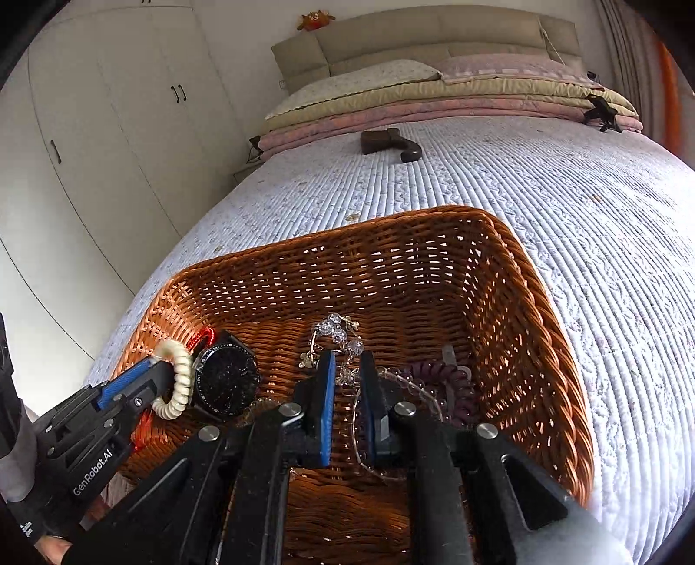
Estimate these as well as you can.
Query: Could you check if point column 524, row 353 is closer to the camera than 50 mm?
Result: Nope
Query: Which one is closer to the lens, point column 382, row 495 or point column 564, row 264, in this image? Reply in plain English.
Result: Between point column 382, row 495 and point column 564, row 264, the one closer to the camera is point column 382, row 495.
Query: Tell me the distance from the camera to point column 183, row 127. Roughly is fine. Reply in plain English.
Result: The camera depth at point column 183, row 127 is 1115 mm.
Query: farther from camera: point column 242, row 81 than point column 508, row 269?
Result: Yep
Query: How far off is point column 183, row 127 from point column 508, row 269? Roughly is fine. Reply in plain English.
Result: The 3D distance between point column 508, row 269 and point column 183, row 127 comes to 1696 mm.
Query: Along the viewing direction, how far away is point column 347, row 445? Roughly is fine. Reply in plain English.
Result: Relative to the camera, point column 347, row 445 sits at a depth of 123 mm.
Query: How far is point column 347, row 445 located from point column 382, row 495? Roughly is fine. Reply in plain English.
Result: Taking depth into account, point column 347, row 445 and point column 382, row 495 are 34 mm apart.
